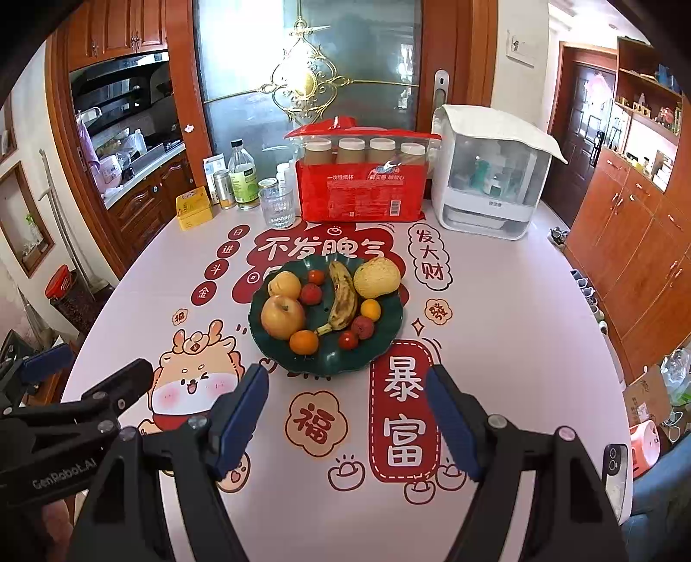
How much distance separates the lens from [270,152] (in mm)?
643

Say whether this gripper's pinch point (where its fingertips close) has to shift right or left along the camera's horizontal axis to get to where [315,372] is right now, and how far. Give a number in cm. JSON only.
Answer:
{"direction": "left", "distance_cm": 4.1}

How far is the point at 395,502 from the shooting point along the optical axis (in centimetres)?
23.8

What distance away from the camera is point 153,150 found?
116.8cm

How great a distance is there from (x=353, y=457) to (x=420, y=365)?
0.528 ft

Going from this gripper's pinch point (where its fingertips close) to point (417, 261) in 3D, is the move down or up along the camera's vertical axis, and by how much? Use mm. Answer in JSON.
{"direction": "up", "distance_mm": 109}

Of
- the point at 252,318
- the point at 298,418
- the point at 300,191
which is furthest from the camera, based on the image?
the point at 300,191

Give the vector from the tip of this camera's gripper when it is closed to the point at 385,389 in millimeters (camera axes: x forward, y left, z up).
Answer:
(211, -52, -88)

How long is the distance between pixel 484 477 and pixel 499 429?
2.0cm

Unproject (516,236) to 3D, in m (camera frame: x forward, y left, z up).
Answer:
(0.557, -0.430, 0.155)

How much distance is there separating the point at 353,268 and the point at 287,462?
32.6 centimetres

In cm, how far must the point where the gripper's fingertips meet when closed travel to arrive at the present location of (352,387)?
23.1

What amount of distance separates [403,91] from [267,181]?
17.03 inches

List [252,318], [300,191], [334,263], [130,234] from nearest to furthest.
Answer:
[252,318], [334,263], [300,191], [130,234]

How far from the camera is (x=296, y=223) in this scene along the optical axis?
608 millimetres

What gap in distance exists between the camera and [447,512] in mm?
222

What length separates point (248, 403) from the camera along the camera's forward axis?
90 millimetres

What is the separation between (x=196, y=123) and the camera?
0.55m

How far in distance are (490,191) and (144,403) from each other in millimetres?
775

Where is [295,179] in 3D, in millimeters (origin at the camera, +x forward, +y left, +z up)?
(580, 122, 283)

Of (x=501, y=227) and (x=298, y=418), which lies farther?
(x=501, y=227)

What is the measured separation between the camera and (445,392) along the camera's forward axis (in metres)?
0.09

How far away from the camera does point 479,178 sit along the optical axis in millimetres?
482

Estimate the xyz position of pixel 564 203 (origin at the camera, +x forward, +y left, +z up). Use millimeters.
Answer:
(1611, -1908, 824)

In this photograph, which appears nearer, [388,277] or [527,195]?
[388,277]

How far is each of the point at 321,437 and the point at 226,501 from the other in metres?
0.16
